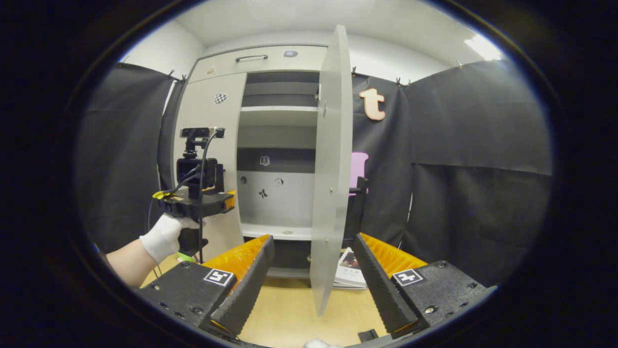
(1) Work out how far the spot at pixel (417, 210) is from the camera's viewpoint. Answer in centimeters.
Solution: 97.8
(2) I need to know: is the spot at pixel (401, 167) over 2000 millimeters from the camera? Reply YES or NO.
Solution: NO
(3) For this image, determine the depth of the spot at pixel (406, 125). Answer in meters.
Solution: 1.004
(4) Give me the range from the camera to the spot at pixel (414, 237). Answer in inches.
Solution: 38.3
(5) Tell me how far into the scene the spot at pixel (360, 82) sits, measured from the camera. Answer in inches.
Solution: 38.9
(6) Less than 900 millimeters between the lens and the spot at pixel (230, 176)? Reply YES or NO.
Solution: YES
